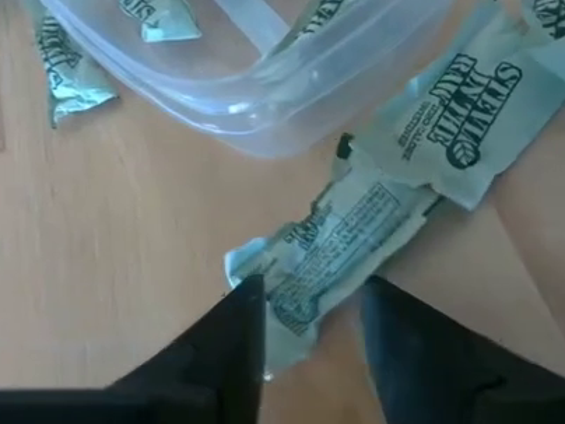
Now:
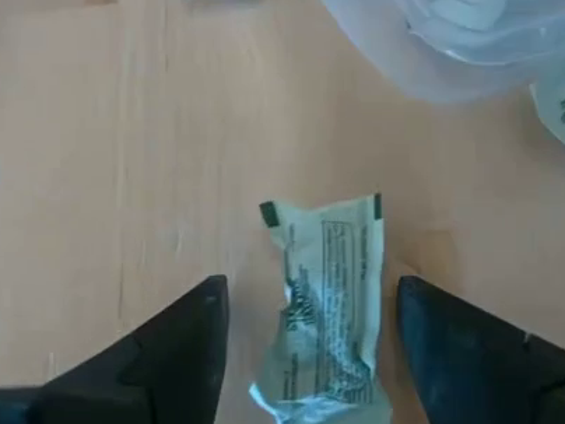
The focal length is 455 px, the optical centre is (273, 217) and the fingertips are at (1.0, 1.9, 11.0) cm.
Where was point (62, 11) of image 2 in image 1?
out of view
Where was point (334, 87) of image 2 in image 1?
[197, 170]
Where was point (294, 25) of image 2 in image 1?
[151, 121]
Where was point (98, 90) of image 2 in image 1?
[3, 235]
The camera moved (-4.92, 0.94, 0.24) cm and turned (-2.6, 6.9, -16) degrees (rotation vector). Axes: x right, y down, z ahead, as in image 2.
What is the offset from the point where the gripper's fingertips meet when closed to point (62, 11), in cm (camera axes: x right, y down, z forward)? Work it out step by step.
In image 1: out of view, so can't triangulate
Depth ≈ 13.5 cm
Right of the camera ≈ -6.4 cm
Down from the camera ≈ -6.2 cm
Offset = (right, down, depth) - fingertips = (-6.4, -6.2, 13.5) - (1.0, 1.9, 11.0) = (-7.4, -8.1, 2.5) cm
If I closed now, would that point be between the fingertips? no
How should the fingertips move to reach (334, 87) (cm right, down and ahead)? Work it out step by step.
In image 1: (197, 170)
Lens distortion: small
Without the rotation = (197, 170) rotated by (2.6, -6.9, 16) degrees = (159, 120)
Shift in x = 159 - 334 = -175 px
Pixels from centre = 159 - 273 = -114 px
Depth = (focal length · move right - pixels from centre · move ahead) / shift = (455 · (-4.92) - (-114) · 0.24) / (-175) = (-2238.6 - (-27.36)) / (-175) = -2211.24 / (-175) = 12.6 cm
Right of the camera = (x - centre x) · depth / focal length = (334 - 273) · 12.6 / 455 = 1.7 cm
Down from the camera = (y - centre y) · depth / focal length = (87 - 217) · 12.6 / 455 = -3.6 cm
Offset = (right, down, depth) - fingertips = (1.7, -3.6, 12.6) - (1.0, 1.9, 11.0) = (0.7, -5.5, 1.6) cm
If I closed now, would that point be between the fingertips? no
